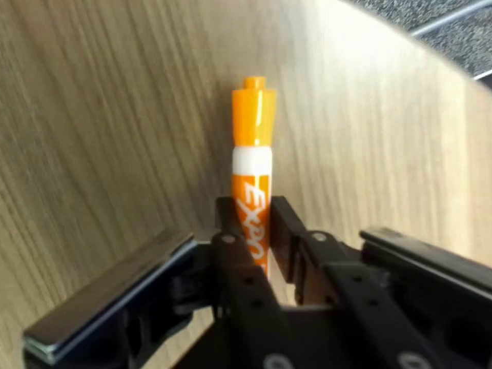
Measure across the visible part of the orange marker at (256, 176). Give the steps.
True size ≈ 1.7 cm
Edge pixels: (232, 176), (270, 176)
Size in the image = 270 − 232 = 38 px
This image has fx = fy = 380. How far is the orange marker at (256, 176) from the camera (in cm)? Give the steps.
Depth = focal length × true size ÷ size in the image = 380 × 1.7 ÷ 38 = 17.0 cm
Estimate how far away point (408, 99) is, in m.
0.19
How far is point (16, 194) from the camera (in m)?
0.21
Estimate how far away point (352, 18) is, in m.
0.18
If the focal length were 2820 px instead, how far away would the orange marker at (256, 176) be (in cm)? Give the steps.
Depth = focal length × true size ÷ size in the image = 2820 × 1.7 ÷ 38 = 126.2 cm
